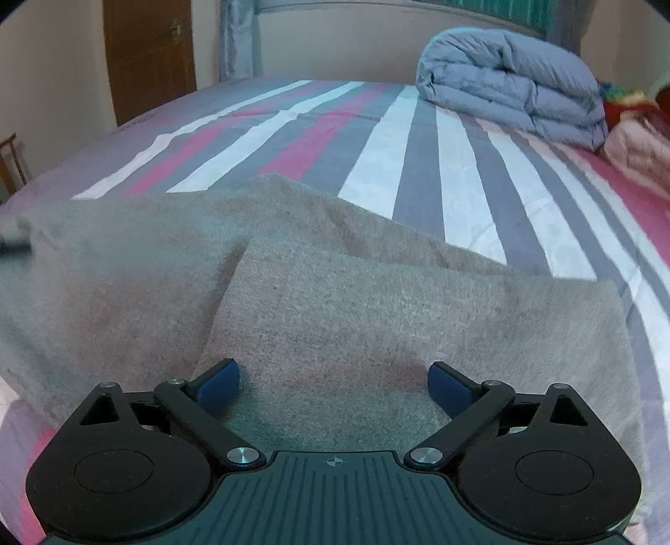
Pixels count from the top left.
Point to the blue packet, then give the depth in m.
I don't see any blue packet in this image.
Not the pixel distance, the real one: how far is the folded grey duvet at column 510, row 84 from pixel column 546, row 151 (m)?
Just about 0.258 m.
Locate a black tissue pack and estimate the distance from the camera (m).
No black tissue pack in view, so I can't say.
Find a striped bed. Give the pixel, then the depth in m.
column 418, row 167, 0.340 m
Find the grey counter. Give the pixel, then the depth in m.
There isn't a grey counter in this view.
